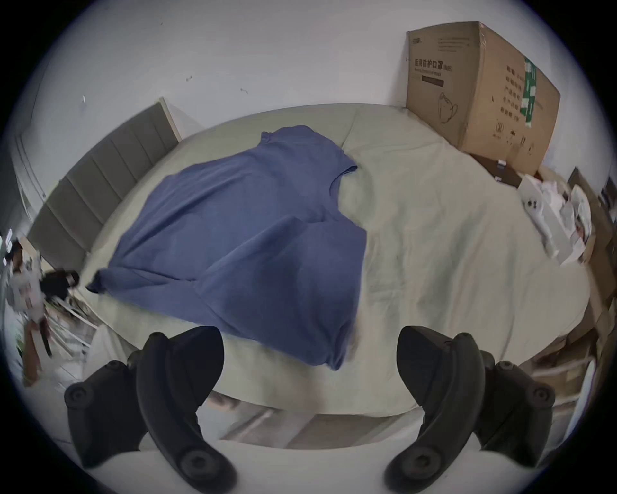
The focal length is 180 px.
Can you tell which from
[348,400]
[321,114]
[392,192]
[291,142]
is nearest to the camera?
[348,400]

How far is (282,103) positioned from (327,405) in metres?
1.220

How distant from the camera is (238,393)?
15.4 centimetres

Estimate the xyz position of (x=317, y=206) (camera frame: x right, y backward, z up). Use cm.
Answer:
(1.5, -29.8, 6.7)

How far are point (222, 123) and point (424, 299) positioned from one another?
129.3 centimetres

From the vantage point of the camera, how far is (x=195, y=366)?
6.0 centimetres

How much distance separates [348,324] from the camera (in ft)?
0.603

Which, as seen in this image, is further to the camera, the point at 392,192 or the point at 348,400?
the point at 392,192

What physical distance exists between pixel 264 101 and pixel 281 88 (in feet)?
0.418

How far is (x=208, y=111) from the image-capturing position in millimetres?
840

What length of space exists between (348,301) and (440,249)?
16.4 cm

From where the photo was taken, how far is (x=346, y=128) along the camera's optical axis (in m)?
0.512

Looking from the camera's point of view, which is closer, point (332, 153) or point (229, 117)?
point (332, 153)

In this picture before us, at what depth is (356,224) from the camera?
27.0 centimetres

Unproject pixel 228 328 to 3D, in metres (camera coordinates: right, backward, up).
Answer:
(-0.096, -0.192, -0.097)

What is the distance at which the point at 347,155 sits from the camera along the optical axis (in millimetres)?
396

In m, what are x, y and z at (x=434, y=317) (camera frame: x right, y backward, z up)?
(0.151, -0.175, -0.085)

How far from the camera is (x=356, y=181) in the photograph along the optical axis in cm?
33.0

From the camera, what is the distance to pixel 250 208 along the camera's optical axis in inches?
12.56

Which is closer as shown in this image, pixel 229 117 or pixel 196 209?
pixel 196 209

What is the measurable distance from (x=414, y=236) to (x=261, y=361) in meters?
0.267

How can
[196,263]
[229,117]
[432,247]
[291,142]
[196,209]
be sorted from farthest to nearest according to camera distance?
[229,117], [291,142], [196,209], [196,263], [432,247]

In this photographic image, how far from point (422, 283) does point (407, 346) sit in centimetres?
15.3
